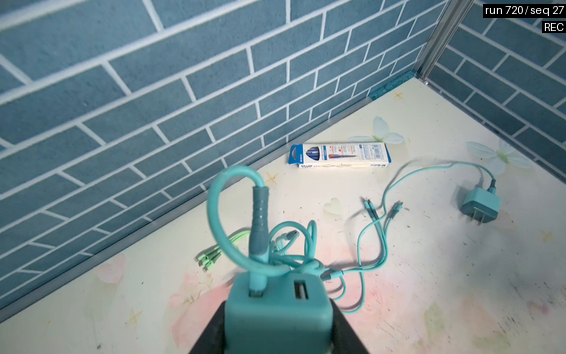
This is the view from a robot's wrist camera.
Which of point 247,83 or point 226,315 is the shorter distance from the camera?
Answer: point 226,315
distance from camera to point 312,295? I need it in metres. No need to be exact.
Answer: 0.08
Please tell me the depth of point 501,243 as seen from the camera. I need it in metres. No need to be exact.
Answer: 0.34
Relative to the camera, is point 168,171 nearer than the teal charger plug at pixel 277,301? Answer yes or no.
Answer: No
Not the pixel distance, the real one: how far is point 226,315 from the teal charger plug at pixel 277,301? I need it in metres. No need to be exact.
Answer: 0.02
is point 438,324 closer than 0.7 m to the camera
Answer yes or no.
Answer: Yes
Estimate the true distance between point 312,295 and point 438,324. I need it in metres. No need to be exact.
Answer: 0.35
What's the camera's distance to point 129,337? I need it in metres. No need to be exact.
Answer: 0.32
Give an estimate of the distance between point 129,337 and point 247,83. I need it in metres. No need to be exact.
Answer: 0.42
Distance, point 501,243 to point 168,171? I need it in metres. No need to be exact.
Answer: 0.59
